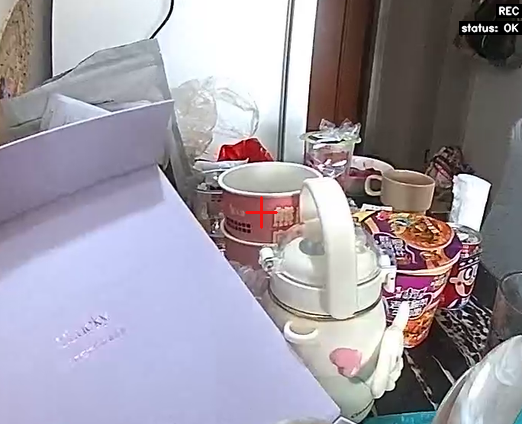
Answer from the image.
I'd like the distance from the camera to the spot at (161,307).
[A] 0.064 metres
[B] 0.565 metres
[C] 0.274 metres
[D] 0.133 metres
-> [C]
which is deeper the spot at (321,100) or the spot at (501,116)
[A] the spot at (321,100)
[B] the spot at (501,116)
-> [A]
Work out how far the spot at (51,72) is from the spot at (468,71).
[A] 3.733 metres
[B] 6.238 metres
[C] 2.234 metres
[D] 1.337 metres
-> [C]
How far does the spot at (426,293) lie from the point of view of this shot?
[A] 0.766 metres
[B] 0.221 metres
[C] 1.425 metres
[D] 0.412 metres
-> [D]
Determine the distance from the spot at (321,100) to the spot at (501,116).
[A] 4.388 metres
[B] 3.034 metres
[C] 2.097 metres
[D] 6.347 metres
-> [C]
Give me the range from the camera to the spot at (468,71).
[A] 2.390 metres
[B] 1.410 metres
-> [A]
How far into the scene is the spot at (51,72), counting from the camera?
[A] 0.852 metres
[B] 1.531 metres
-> [A]
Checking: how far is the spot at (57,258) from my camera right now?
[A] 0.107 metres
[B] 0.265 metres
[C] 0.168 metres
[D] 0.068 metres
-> [B]
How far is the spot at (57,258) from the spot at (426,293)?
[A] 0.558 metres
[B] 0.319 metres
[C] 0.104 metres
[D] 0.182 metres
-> [B]
